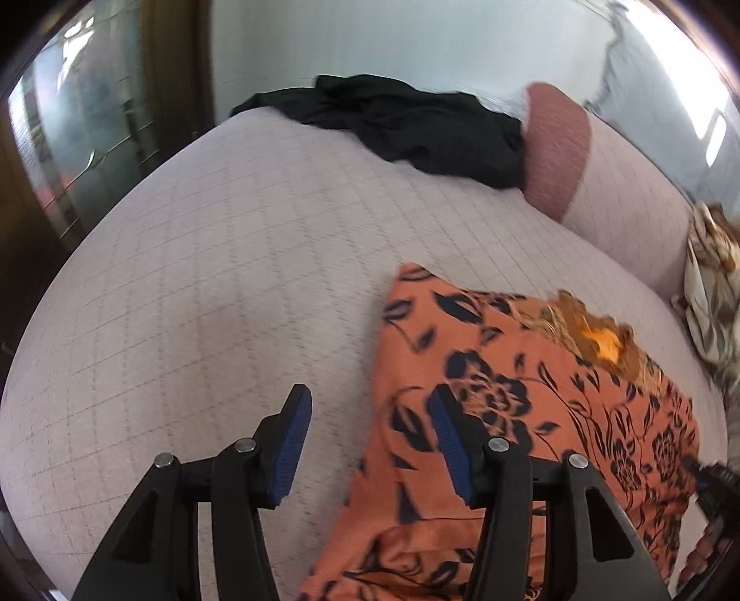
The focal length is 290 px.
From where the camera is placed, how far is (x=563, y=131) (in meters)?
0.309

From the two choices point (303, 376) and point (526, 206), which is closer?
point (303, 376)

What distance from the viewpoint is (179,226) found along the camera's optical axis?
0.708ft

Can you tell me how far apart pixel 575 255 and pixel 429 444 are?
339mm

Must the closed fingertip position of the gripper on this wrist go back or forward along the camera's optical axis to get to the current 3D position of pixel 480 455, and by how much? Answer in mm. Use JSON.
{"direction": "back", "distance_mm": 59}

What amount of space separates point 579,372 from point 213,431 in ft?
0.888

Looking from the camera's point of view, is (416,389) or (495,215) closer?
(416,389)

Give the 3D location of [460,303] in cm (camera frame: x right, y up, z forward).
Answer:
(6.4, 0.9, 19.1)

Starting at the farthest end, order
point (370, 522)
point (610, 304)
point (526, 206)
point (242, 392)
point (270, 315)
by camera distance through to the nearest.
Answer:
point (526, 206)
point (610, 304)
point (270, 315)
point (242, 392)
point (370, 522)

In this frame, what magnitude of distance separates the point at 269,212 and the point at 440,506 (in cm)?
25.6

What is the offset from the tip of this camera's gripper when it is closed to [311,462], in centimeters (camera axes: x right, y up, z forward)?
(-3.1, -4.4, 0.8)

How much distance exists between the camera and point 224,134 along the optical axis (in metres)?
0.309

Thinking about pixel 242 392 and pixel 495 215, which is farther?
pixel 495 215

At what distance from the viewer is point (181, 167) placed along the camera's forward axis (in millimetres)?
266

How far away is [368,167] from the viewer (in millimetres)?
297

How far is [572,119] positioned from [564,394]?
45.3 centimetres

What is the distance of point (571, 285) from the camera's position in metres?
0.267

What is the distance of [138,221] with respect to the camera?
215 millimetres

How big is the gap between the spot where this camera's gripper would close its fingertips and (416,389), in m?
0.037

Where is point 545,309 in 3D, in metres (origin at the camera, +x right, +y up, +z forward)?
(0.153, 0.006, 0.213)

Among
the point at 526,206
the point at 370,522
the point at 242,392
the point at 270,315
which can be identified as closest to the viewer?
the point at 370,522

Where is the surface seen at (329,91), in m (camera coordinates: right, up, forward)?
(-0.061, 0.344, 0.335)

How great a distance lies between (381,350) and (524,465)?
114 mm

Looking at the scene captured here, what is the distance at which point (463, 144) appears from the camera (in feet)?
0.935

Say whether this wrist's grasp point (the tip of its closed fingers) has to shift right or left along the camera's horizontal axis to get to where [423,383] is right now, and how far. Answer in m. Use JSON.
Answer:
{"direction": "right", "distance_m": 0.032}

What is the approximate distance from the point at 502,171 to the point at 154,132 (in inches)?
30.04

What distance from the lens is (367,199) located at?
26.6 cm
